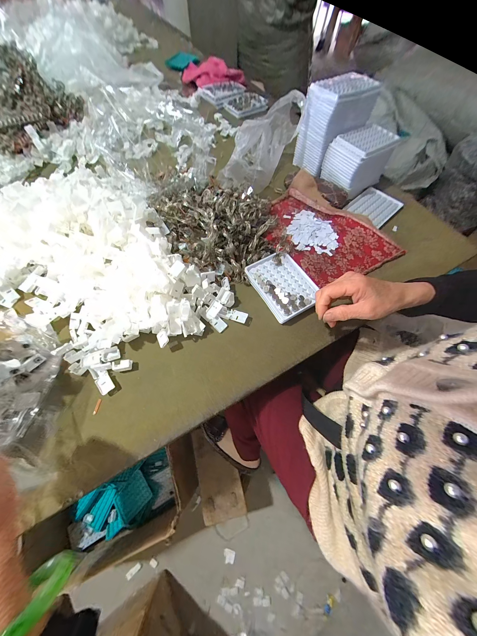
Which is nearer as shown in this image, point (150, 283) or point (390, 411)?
point (390, 411)

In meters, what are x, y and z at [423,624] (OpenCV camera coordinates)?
(0.092, 0.152, 0.106)

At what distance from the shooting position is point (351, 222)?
0.478m

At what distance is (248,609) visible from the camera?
2.318 feet

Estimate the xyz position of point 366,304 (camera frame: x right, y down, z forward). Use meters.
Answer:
(0.173, -0.019, 0.287)

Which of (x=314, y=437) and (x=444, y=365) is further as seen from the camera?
(x=314, y=437)

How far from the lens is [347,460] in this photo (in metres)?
0.269

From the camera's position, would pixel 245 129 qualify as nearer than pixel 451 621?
No

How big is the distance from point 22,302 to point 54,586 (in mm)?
416

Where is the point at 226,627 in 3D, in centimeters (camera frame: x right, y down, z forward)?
(-4.0, 99.6, 68.5)

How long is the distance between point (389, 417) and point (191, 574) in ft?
3.315

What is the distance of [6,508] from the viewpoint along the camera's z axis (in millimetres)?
169

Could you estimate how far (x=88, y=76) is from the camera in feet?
2.075

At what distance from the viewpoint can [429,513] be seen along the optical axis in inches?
5.70

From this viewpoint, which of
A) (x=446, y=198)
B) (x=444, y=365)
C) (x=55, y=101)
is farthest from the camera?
(x=446, y=198)

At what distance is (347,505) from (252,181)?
61.3cm

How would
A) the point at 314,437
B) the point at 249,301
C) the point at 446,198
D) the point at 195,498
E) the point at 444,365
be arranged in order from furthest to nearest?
the point at 446,198, the point at 195,498, the point at 249,301, the point at 314,437, the point at 444,365

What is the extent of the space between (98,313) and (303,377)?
0.440 m

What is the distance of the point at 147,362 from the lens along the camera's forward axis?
0.349 metres

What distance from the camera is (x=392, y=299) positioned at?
0.940 feet

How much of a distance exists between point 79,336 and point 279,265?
373mm

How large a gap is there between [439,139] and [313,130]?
51.13 inches

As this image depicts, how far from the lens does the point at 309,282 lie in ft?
1.312
